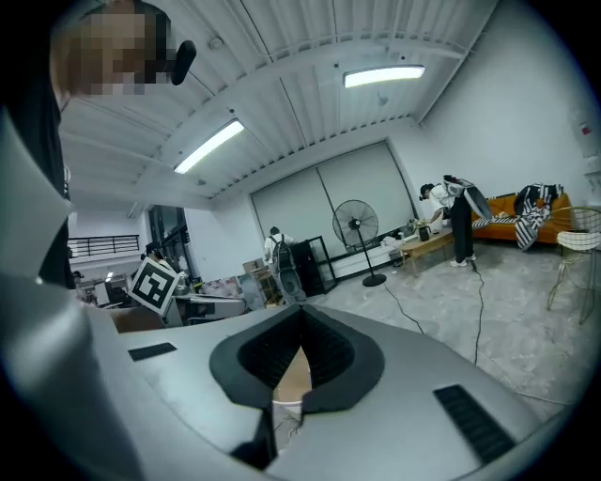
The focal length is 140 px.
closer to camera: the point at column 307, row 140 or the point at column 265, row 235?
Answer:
Going with the point at column 307, row 140.
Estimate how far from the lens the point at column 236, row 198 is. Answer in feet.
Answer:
About 11.4 feet.
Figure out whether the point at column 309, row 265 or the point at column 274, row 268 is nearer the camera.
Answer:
The point at column 274, row 268 is nearer.
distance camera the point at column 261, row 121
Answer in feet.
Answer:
5.9 feet, roughly.
